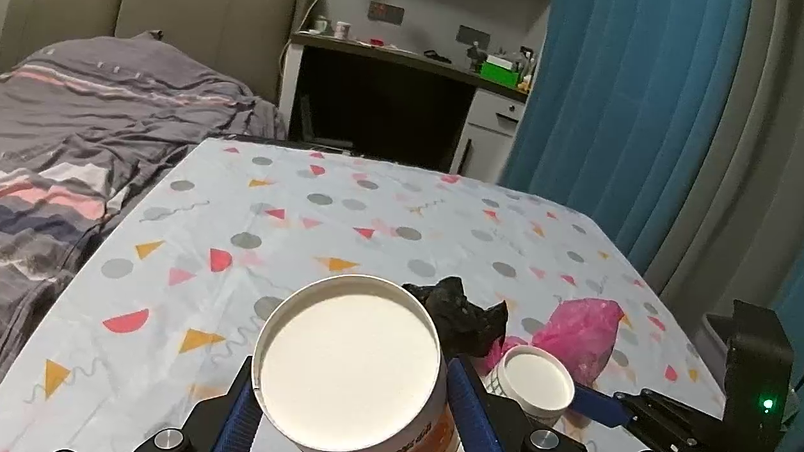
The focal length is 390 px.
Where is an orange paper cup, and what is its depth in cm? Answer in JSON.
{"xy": [355, 385], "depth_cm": 9.5}
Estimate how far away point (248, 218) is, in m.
0.43
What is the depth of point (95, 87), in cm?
110.7
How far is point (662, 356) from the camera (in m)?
0.38
